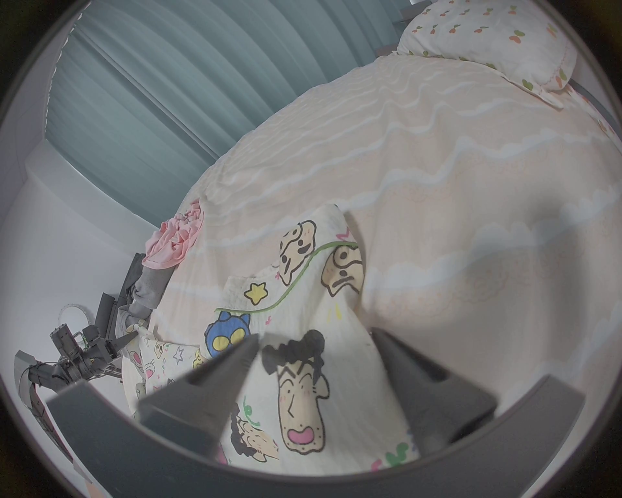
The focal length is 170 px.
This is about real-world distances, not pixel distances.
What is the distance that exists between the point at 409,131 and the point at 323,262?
0.17 meters

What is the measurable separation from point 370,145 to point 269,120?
786 mm

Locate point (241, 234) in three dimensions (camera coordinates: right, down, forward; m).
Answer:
(-0.092, -0.019, 0.215)

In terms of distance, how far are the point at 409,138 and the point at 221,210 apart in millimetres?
332

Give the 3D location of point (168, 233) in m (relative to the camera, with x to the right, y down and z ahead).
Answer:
(-0.418, -0.047, 0.403)

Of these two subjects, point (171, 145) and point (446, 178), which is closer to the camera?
point (446, 178)

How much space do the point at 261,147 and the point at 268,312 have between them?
47.1 cm

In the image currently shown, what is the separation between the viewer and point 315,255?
0.10m

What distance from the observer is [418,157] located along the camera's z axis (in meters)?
0.12

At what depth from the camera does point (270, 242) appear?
0.568 feet

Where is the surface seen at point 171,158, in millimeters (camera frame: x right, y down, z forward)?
(-1189, -778, 1064)

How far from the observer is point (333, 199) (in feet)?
0.50

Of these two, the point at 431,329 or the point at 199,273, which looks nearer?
the point at 431,329

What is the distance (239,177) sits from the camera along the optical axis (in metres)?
0.37

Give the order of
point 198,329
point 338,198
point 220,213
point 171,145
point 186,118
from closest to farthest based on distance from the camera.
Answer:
point 338,198, point 198,329, point 220,213, point 186,118, point 171,145

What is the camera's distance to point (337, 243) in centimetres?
9.6

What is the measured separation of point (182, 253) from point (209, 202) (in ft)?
0.51

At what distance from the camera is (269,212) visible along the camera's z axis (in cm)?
20.5

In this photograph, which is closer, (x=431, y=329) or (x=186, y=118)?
(x=431, y=329)

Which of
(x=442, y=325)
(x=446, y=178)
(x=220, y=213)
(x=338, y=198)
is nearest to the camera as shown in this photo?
(x=442, y=325)

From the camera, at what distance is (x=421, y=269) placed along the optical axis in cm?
8.3

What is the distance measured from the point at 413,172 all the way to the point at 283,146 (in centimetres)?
28.9

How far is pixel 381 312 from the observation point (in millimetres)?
83
